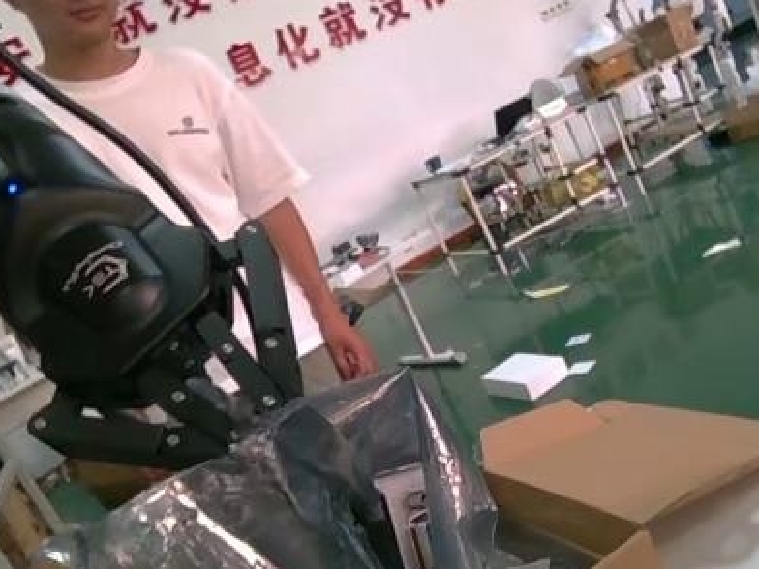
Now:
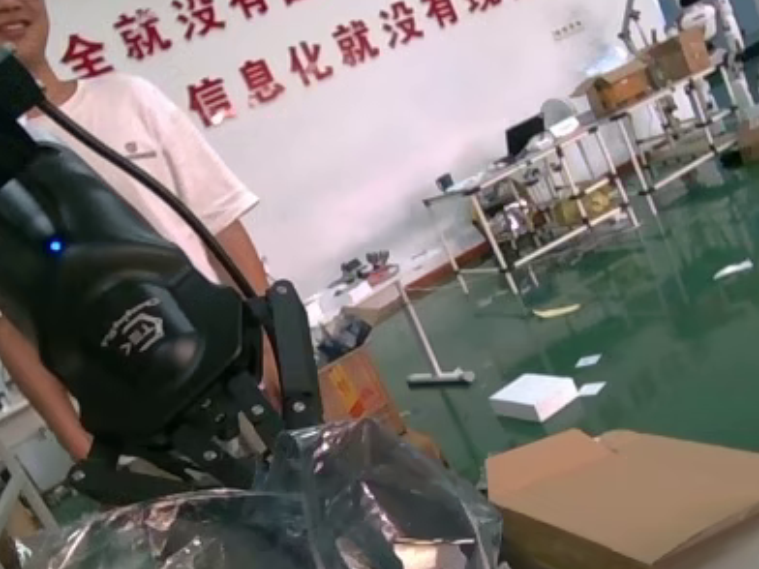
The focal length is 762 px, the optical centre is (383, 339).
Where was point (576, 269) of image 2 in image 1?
[565, 250]
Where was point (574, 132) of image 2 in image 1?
[562, 113]
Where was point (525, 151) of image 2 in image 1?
[514, 133]
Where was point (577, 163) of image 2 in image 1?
[566, 144]
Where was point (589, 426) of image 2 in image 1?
[581, 399]
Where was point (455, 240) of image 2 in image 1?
[445, 223]
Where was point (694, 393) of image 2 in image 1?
[683, 370]
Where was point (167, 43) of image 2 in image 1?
[152, 26]
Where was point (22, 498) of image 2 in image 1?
[17, 483]
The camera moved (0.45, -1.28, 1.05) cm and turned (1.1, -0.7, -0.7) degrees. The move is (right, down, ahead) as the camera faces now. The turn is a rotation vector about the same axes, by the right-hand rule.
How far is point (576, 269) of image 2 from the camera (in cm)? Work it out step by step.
In image 1: (565, 250)
Lens distortion: small
With the camera's turn undone = (565, 250) rotated by (-1.1, 0.7, 0.7) degrees = (575, 267)
Shift in y = 267 - 269 = -2 px, too small to triangulate
Depth by eye ≈ 416.4 cm
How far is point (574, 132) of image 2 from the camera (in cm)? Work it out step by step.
In image 1: (562, 113)
Lens distortion: small
With the camera's turn undone = (562, 113) rotated by (-1.1, 0.7, 0.7) degrees = (574, 130)
Shift in y = 130 - 132 = -2 px, too small to triangulate
Depth by eye ≈ 420.8 cm
